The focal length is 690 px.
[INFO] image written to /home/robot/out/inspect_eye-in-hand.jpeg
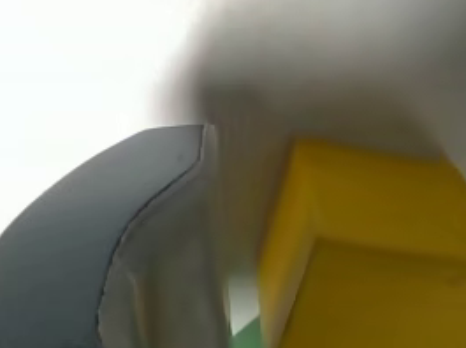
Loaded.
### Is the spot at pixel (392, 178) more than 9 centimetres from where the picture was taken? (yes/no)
Yes.

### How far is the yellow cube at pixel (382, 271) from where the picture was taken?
13.1 centimetres, roughly.

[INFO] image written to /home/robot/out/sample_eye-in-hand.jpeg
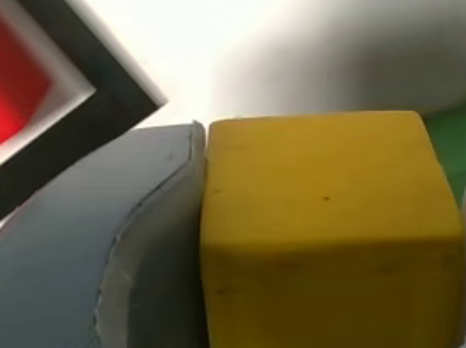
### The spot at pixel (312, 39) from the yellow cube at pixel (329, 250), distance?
roughly 13.9 centimetres

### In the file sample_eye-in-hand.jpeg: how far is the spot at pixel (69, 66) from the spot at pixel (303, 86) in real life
About 8.0 centimetres.

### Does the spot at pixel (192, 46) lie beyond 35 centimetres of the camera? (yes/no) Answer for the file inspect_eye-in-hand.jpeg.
No.

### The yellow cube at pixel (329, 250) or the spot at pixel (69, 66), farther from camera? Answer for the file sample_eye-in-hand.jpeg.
The spot at pixel (69, 66), I'd say.

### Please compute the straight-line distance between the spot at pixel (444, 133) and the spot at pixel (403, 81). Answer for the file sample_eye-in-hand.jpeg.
Roughly 2.3 centimetres in a straight line.

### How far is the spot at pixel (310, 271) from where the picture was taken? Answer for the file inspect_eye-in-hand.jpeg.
That's 13.1 centimetres.

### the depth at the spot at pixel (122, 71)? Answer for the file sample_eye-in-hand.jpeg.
Close to 23.4 centimetres.

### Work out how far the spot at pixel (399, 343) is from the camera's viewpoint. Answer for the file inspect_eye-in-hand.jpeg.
Estimated at 14.0 centimetres.

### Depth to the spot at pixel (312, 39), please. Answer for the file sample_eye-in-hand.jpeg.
Roughly 22.7 centimetres from the viewpoint.

